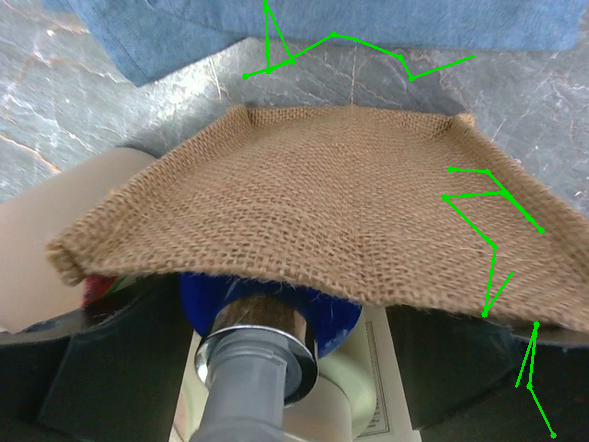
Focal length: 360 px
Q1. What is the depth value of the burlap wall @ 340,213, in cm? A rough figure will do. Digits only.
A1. 10

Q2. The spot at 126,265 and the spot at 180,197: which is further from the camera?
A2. spot at 180,197

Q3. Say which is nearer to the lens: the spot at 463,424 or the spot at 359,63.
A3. spot at 463,424

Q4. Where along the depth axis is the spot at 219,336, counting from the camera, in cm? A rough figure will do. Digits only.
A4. 8

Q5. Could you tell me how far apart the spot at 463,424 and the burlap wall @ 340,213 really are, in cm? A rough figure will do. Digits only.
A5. 5

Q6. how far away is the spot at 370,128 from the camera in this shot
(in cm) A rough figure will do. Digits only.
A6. 18

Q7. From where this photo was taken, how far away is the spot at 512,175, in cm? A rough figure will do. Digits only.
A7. 12

